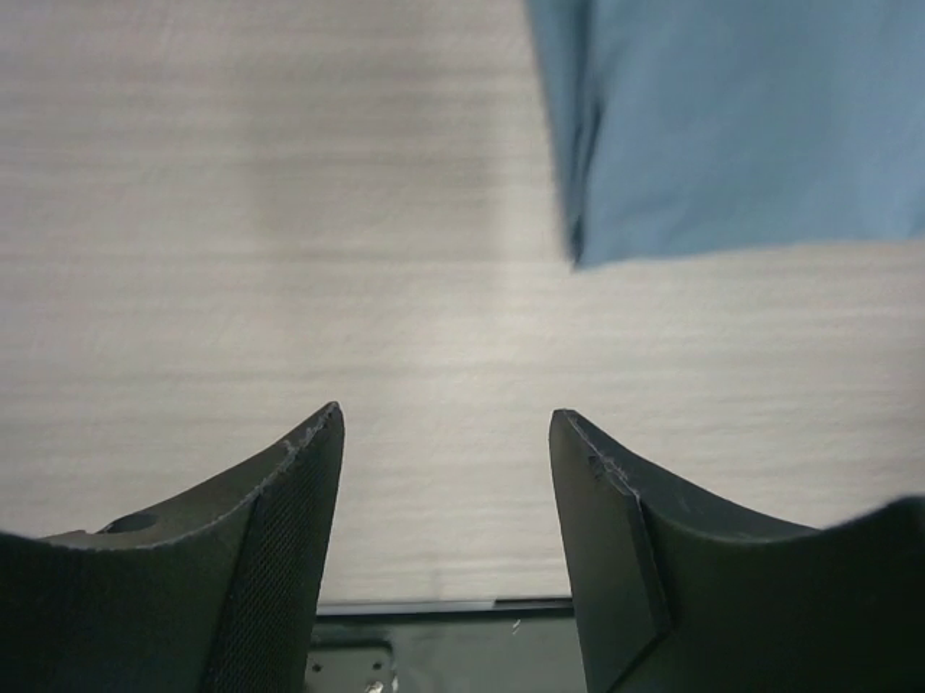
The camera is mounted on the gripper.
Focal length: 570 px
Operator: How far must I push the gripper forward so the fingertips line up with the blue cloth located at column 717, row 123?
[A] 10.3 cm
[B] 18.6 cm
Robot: [B]
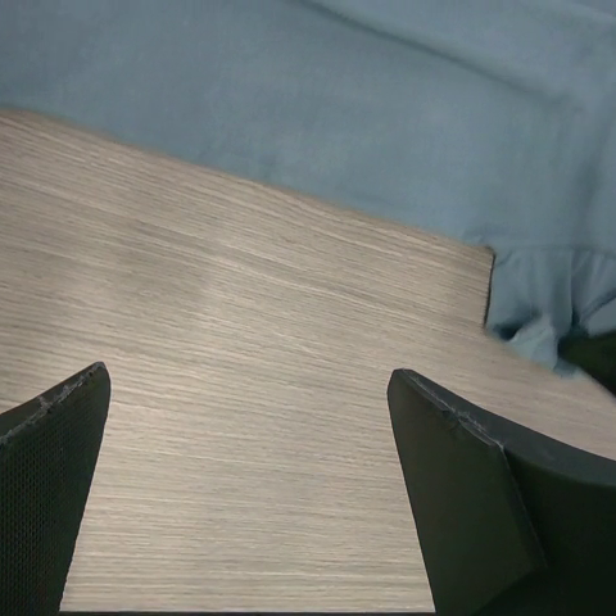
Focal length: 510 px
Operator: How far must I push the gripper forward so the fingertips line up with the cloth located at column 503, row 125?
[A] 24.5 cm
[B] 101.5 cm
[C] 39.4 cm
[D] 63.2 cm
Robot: [A]
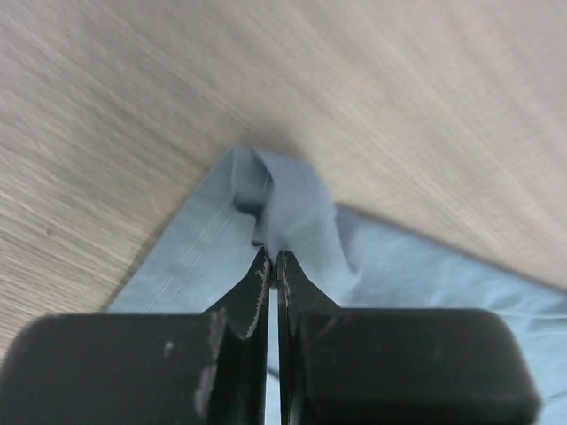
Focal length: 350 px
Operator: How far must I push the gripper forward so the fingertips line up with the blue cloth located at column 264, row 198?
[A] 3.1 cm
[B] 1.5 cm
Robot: [A]
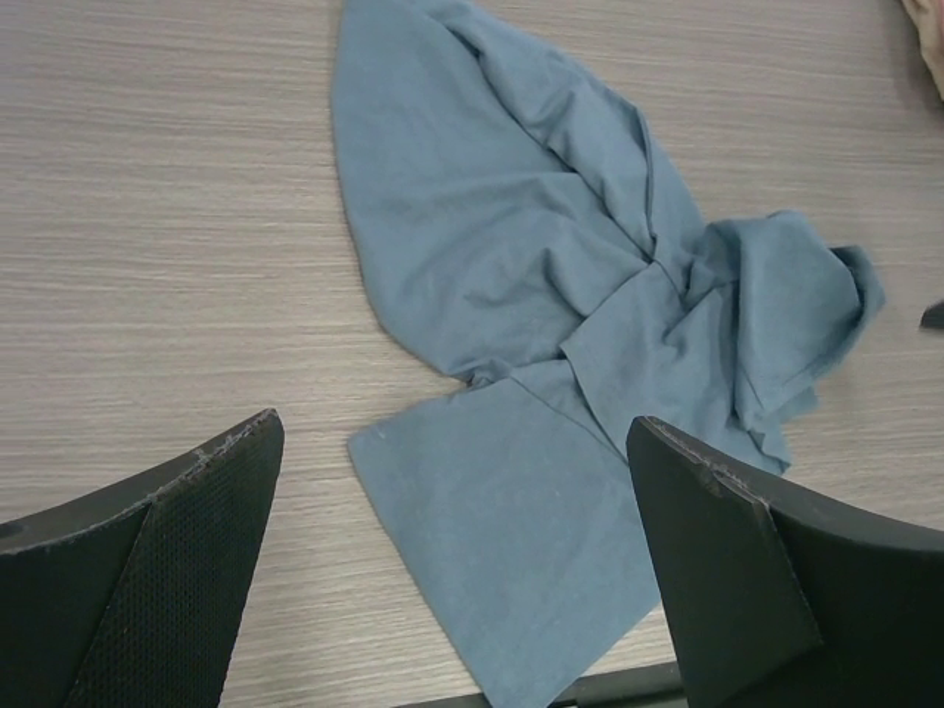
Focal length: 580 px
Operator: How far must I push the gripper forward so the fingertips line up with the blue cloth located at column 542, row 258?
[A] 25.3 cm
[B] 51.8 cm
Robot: [A]
